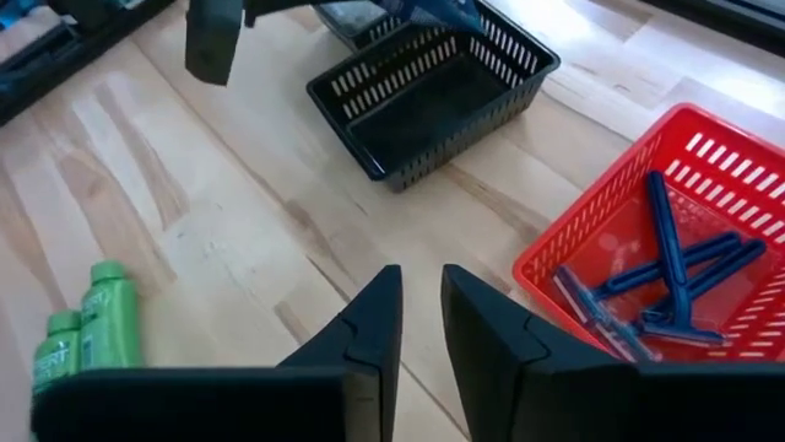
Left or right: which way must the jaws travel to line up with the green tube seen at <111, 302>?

Left.

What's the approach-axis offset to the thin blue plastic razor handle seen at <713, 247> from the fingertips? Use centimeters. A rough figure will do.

12 cm.

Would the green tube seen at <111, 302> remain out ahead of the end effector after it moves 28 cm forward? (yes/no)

No.

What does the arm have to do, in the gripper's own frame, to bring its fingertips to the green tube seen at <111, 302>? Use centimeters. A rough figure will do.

22 cm to the left, then 11 cm down, then 16 cm forward.

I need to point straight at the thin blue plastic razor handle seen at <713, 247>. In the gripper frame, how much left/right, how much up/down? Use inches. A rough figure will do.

7 in to the right, then 2 in down.

